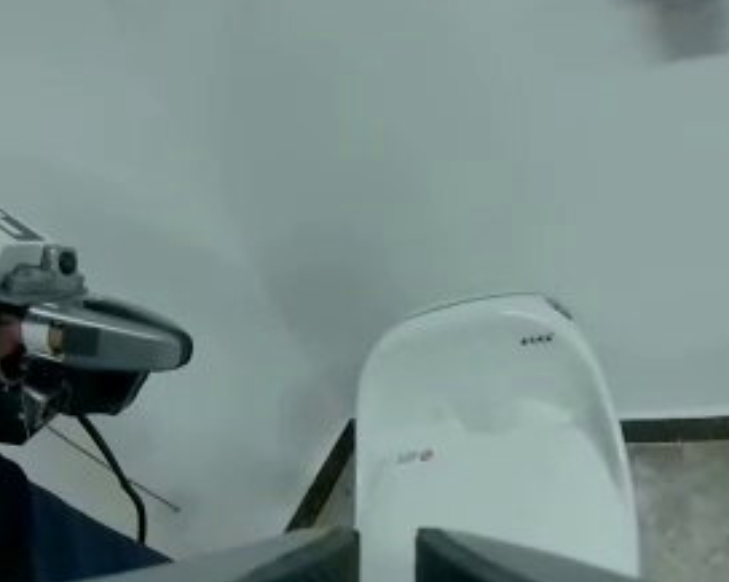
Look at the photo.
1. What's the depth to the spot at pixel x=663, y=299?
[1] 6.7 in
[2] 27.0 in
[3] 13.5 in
[2] 27.0 in
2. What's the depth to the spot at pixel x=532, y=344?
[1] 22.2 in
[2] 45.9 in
[1] 22.2 in
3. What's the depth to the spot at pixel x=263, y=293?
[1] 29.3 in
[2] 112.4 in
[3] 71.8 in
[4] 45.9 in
[4] 45.9 in
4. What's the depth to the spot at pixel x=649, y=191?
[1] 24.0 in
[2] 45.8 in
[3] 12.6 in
[1] 24.0 in
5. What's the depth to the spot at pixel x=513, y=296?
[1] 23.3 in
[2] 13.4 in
[1] 23.3 in
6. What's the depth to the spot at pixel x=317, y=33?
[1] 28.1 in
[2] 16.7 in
[1] 28.1 in
